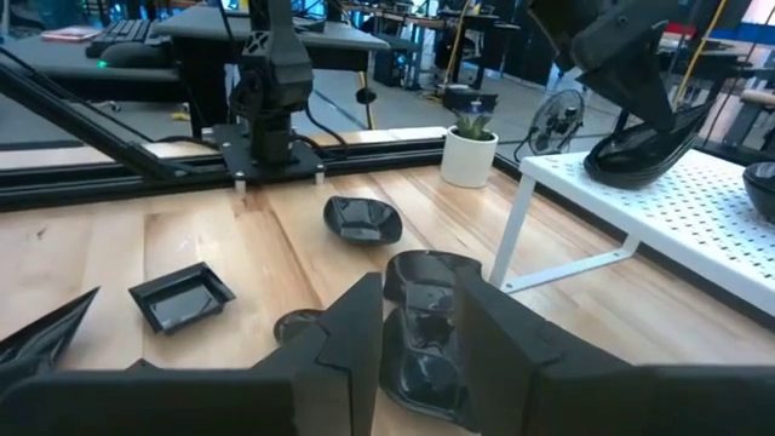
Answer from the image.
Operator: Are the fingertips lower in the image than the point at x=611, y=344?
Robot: No.
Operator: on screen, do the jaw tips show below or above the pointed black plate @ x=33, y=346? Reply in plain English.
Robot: The jaw tips appear above the pointed black plate @ x=33, y=346 in the frame.
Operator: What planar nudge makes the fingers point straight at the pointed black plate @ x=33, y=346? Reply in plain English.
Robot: Translate 24.4 cm left and 11.4 cm down.
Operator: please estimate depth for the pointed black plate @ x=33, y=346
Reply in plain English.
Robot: Maybe 25.9 cm.
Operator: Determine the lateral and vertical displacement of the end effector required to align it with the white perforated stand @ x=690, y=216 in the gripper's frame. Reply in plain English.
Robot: It's 19.1 cm right and 3.1 cm down in the gripper's frame.
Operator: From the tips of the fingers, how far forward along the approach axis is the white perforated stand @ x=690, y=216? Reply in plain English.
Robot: About 14.5 cm along the axis.
